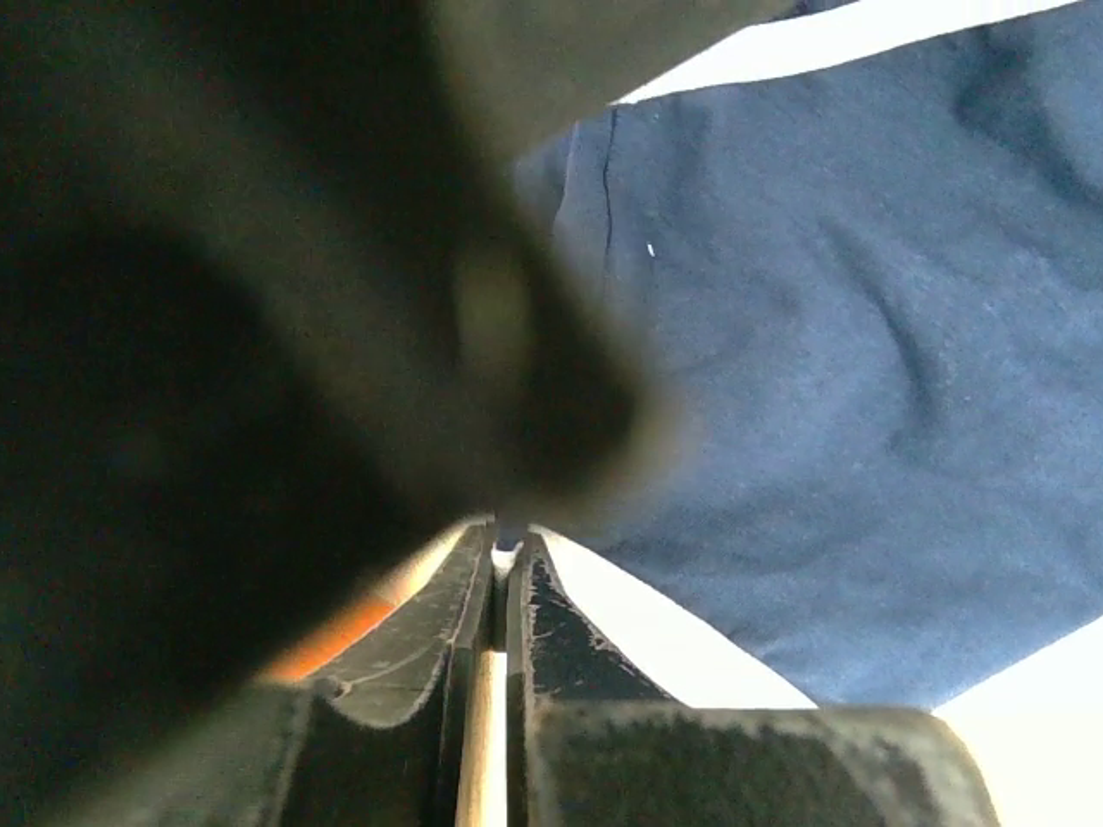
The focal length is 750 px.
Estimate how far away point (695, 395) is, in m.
0.172
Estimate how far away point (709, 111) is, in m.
0.148
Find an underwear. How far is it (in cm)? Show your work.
Pixel: (924, 379)
Endpoints: (888, 50), (942, 704)
Apparent size = √((942 − 888)² + (704 − 50)²) = 656 px
Physical size ≈ 15.1 cm
Depth = focal length × physical size / apparent size = 750 × 15.1 / 656 = 17.3 cm
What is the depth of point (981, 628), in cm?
17.6
